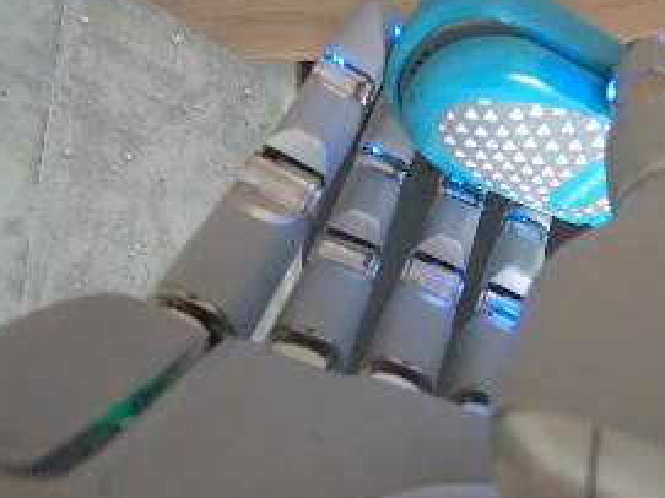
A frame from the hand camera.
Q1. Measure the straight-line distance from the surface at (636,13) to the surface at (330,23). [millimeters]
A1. 263

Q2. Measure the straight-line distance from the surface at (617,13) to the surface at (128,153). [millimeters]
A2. 427

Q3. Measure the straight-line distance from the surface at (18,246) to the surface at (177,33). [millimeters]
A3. 226

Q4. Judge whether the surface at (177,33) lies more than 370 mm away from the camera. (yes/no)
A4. yes

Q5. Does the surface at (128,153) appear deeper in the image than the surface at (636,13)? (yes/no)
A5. yes

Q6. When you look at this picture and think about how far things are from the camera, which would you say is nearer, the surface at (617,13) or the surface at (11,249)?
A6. surface at (617,13)

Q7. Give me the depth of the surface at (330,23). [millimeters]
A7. 500

